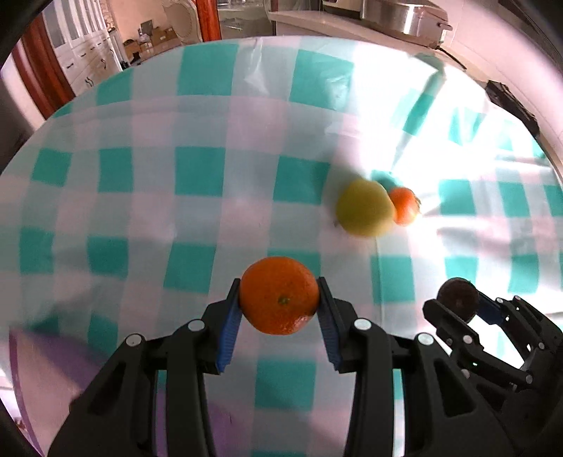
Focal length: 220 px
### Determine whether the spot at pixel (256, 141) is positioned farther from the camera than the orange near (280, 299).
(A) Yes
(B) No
(A) Yes

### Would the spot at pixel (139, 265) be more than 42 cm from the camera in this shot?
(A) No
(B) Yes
(A) No

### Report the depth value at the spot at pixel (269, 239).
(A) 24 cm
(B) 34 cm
(A) 24 cm

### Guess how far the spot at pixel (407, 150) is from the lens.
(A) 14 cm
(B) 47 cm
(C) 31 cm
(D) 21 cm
(D) 21 cm

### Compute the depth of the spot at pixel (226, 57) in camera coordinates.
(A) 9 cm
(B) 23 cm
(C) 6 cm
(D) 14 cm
(D) 14 cm

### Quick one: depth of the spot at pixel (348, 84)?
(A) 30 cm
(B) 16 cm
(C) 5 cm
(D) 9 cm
(B) 16 cm

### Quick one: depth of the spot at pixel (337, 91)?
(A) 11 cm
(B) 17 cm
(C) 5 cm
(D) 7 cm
(B) 17 cm

